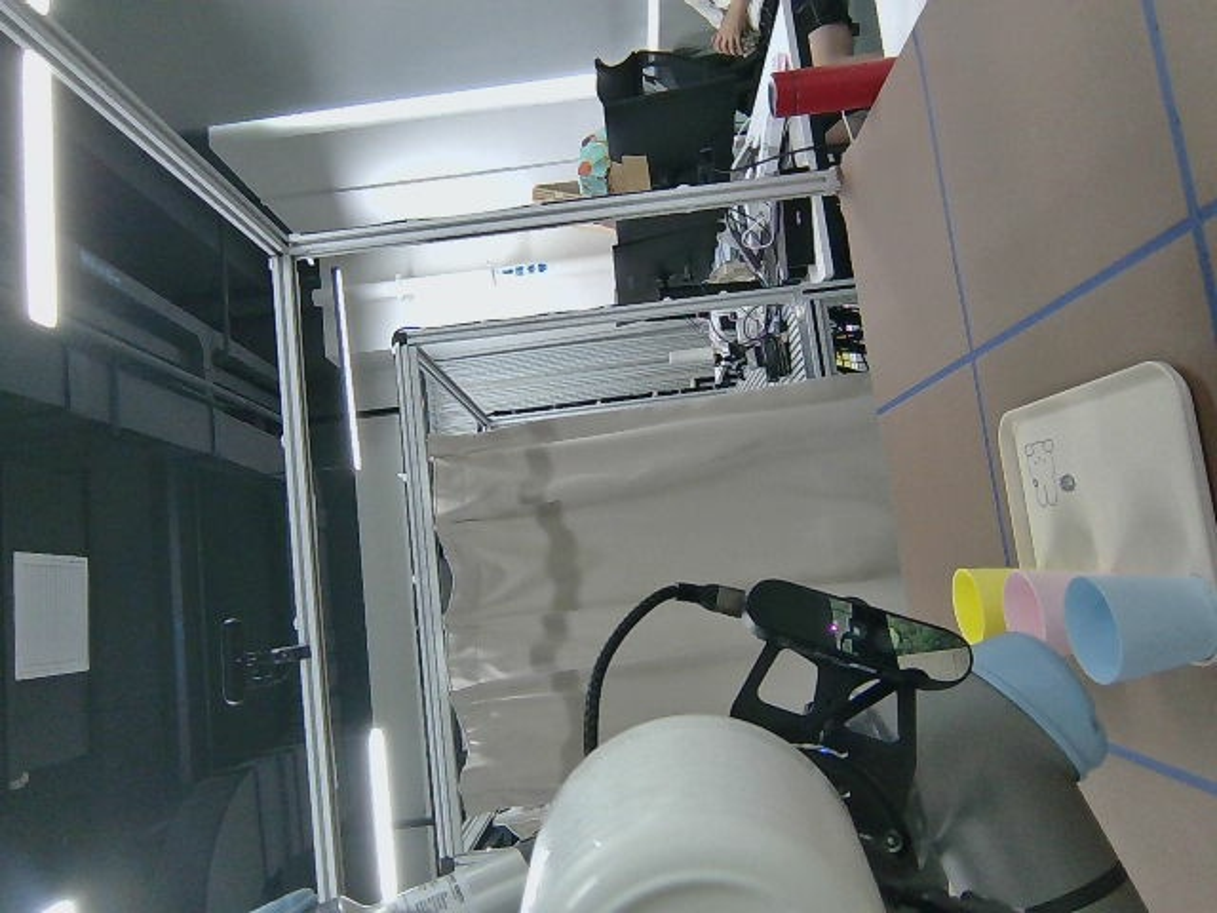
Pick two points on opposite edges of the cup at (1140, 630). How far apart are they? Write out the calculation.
Real size ≈ 6.9 cm
Edges: (1140, 577), (1140, 676)
Apparent size = 676 - 577 = 99 px
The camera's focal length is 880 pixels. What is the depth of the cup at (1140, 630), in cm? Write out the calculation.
Depth = focal length * real size / apparent size = 880 * 6.9 / 99 = 61.3 cm
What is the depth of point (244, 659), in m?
1.318
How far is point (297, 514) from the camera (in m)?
1.381
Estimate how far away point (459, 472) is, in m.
2.001
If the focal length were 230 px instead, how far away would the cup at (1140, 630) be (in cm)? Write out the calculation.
Depth = focal length * real size / apparent size = 230 * 6.9 / 99 = 16.0 cm
